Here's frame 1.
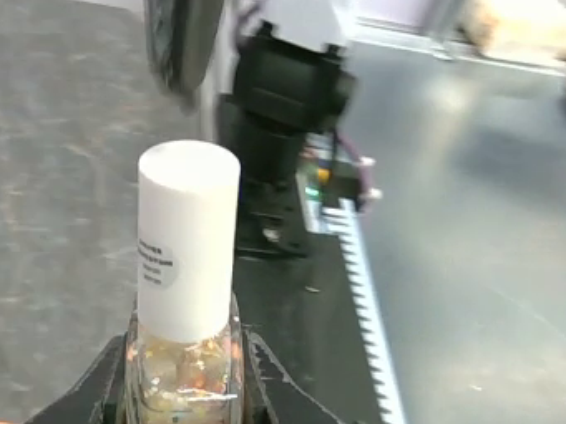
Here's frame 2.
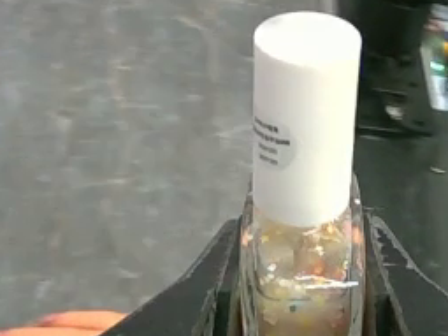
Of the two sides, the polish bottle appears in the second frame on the right.
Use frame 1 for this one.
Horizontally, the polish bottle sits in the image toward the left.
